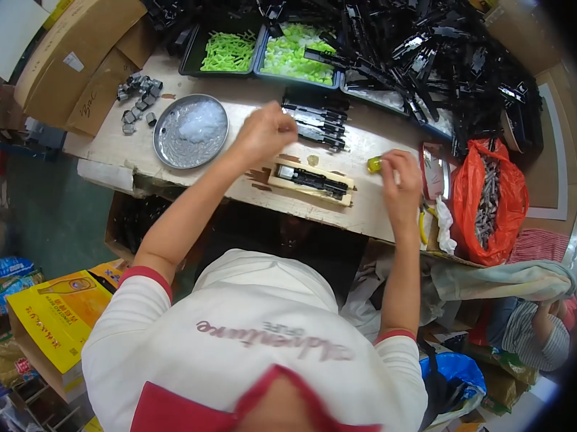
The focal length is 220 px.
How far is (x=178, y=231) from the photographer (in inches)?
10.72

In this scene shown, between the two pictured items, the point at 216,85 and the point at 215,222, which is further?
the point at 215,222

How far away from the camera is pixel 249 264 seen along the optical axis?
397mm

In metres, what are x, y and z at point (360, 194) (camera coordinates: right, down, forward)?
(0.130, -0.038, 0.385)

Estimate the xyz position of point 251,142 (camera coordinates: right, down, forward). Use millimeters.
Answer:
(-43, -87, 251)

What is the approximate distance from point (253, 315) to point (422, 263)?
2.354ft

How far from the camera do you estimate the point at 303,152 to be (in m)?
0.377

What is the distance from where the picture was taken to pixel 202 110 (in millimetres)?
350

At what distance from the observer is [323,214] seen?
1.242 ft

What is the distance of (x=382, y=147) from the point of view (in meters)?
0.387

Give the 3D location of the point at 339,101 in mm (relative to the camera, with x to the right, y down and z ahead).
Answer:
(98, -210, 365)

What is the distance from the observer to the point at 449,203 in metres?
0.387

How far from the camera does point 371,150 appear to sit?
38.3cm

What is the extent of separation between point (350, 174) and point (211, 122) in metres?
0.264

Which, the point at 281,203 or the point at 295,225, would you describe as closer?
the point at 281,203

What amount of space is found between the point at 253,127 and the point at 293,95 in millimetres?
151

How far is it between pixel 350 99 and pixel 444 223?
29.9cm

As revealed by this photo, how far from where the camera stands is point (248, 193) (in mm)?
369

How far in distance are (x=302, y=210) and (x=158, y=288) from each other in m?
0.253

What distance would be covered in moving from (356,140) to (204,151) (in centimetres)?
27.8
